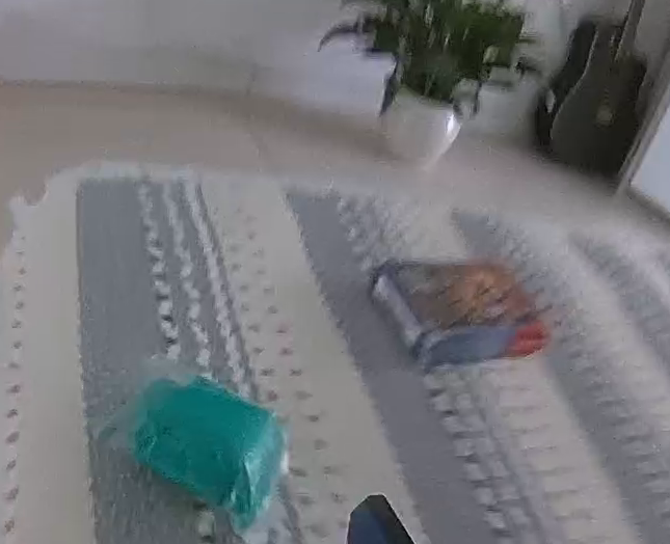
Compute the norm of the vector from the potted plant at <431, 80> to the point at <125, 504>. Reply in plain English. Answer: A string stretched from the potted plant at <431, 80> to the point at <125, 504> would measure 1347 millimeters.
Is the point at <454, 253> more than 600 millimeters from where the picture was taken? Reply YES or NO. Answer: NO
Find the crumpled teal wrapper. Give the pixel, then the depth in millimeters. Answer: <208, 443>, 200 millimeters
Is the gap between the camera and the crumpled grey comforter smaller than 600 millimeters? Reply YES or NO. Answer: I don't see the crumpled grey comforter anywhere in the frame.
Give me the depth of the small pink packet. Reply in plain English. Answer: I don't see any small pink packet in this image.
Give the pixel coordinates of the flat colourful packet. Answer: <462, 308>
